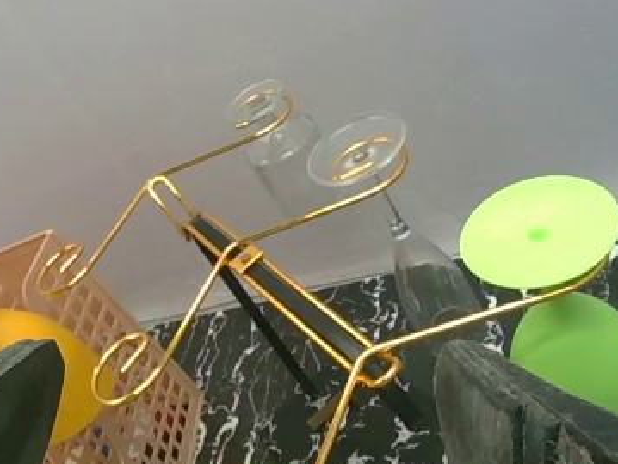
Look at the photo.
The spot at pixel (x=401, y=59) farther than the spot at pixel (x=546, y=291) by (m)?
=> 0.327
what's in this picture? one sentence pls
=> A gold wire rack with curled arms holds clear glasses and a green stemmed cup upside down, with a pink basket and something round and orange-yellow at the left, and dark gripper fingers at the bottom edges.
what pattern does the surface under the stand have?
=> black marble with white veins
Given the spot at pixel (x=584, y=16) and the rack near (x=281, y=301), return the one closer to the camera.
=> rack near (x=281, y=301)
